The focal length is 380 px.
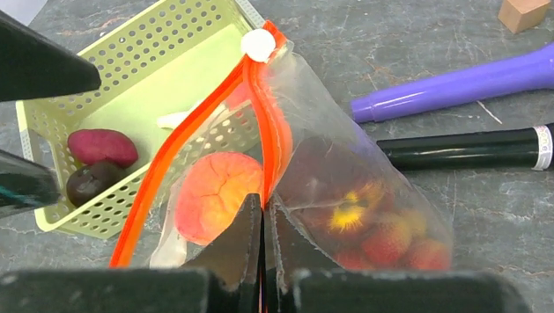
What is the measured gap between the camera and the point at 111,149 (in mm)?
425

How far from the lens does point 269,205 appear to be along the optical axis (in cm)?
12.7

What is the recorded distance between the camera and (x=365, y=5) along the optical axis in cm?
47.8

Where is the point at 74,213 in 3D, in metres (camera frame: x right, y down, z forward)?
(-0.192, 0.054, 0.353)

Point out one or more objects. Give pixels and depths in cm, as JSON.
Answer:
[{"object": "black microphone", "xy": [513, 146], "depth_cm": 32.5}]

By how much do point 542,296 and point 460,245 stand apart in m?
0.07

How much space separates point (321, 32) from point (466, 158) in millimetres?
238

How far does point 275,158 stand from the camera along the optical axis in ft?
0.45

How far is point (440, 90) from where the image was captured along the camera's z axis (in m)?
0.37

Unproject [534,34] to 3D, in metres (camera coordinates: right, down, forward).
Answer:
(0.269, -0.128, 0.402)

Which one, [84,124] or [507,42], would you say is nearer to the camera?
[507,42]

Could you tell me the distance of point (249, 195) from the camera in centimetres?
14.0

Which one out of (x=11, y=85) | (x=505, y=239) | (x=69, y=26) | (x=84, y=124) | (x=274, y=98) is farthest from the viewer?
(x=69, y=26)

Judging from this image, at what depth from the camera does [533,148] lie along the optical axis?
318 millimetres

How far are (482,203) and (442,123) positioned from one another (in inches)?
3.46

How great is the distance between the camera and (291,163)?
0.15 m

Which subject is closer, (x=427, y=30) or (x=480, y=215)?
(x=480, y=215)

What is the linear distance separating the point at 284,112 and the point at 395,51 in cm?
32.4
